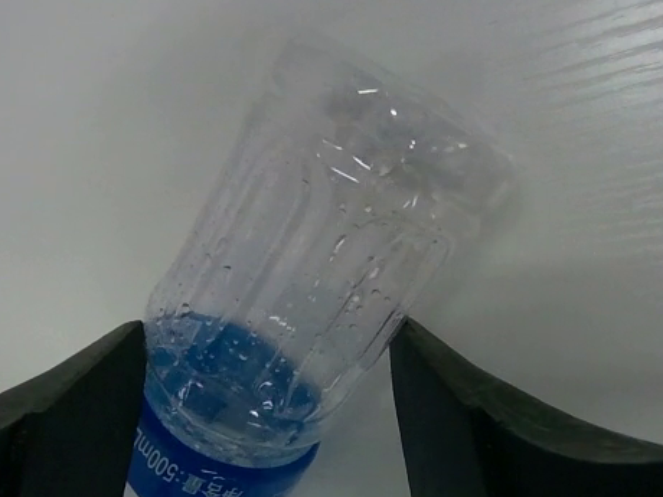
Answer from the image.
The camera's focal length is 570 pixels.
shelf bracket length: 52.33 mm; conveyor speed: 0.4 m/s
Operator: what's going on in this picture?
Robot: a clear bottle with a blue label lies at an angle on a pale surface between two dark gripper fingers.
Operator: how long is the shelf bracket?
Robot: 52.33 mm
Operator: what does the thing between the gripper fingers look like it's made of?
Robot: it looks like clear, thin plastic.
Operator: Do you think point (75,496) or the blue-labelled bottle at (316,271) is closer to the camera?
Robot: point (75,496)
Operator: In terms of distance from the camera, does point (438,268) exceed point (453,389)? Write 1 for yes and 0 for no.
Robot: 1
